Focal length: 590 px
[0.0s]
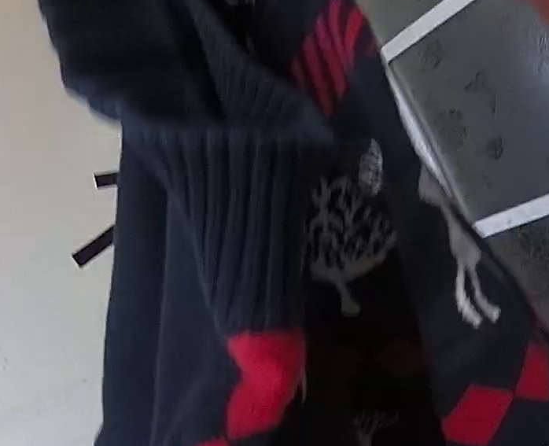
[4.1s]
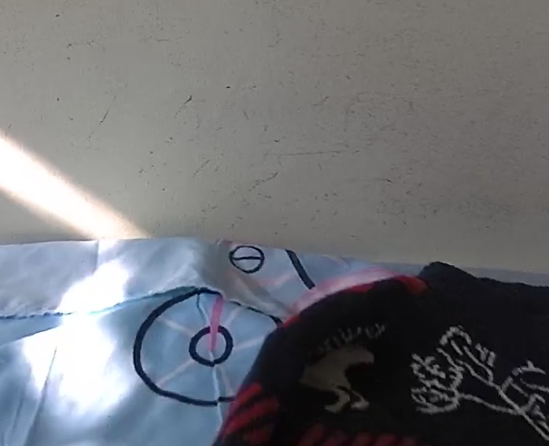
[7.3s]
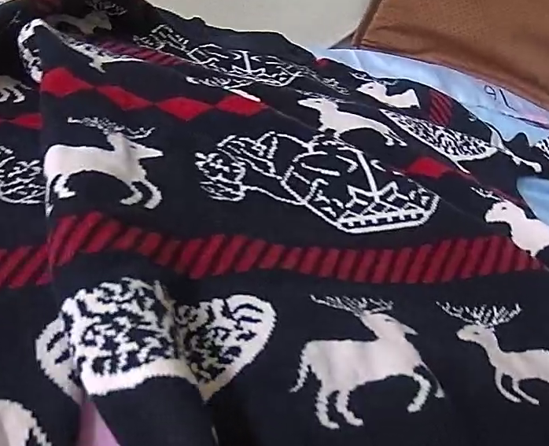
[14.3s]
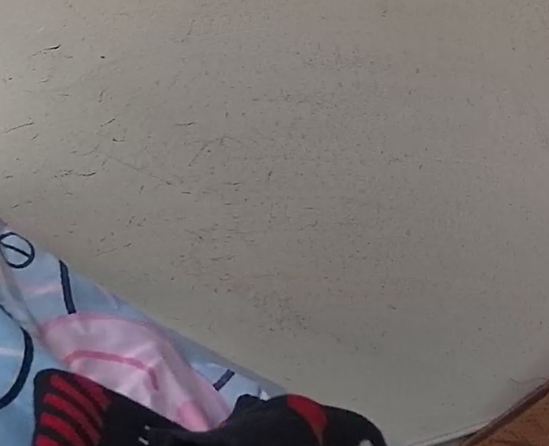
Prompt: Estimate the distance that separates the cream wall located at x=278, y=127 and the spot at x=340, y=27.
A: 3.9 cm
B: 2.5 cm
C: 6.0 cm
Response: C

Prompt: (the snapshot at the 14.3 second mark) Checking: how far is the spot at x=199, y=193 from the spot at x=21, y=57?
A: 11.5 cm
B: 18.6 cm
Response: A

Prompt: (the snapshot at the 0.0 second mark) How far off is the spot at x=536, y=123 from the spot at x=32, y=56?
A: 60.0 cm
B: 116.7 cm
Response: A

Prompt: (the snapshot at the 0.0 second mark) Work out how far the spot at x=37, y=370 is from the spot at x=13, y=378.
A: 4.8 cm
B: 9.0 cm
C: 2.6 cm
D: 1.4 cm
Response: C

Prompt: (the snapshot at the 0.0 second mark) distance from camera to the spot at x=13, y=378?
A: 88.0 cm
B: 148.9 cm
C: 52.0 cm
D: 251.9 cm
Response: C

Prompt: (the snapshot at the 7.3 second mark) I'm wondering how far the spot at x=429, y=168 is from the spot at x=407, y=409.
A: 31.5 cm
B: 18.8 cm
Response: B

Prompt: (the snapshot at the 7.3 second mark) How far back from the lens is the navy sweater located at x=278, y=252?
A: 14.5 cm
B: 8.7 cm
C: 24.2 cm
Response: C

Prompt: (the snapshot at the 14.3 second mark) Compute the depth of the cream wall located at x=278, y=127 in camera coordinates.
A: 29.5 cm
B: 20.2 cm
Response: A

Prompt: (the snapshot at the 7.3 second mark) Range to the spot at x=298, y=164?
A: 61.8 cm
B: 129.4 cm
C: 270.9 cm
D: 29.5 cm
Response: D

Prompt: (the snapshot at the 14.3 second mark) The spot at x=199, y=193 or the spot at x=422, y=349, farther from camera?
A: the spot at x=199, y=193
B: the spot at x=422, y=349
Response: B

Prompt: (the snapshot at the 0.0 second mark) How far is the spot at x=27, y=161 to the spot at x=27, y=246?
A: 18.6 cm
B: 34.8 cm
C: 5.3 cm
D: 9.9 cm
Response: D

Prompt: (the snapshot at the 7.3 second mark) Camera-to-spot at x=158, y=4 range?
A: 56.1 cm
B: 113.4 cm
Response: A

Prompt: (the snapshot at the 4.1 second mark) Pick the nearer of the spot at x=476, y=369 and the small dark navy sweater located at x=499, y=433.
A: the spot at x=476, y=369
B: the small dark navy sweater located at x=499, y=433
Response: B

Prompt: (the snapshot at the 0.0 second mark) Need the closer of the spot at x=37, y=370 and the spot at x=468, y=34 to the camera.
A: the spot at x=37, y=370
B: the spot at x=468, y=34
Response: A

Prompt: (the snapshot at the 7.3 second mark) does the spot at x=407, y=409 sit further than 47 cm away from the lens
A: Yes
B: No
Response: B

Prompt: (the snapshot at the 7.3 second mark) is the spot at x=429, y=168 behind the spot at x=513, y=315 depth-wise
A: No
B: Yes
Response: B

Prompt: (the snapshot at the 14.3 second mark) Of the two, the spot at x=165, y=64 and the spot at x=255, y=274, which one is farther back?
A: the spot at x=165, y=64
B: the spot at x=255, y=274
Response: B

